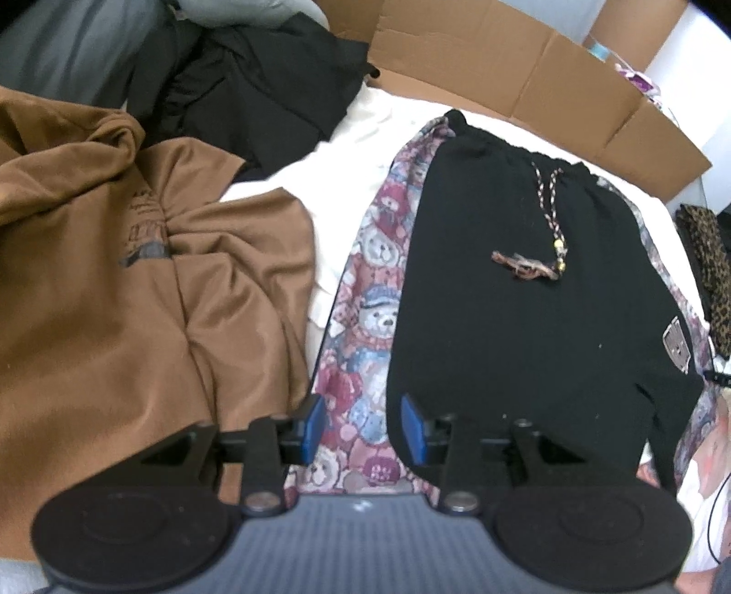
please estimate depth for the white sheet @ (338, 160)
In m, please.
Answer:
0.305
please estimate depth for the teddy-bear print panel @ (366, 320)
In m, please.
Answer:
0.248
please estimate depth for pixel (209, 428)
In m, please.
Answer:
0.087
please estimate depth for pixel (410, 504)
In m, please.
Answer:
0.060
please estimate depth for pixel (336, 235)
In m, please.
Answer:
0.272
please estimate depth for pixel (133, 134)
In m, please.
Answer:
0.190
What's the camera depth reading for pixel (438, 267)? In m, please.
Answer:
0.276
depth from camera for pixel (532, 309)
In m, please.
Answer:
0.279
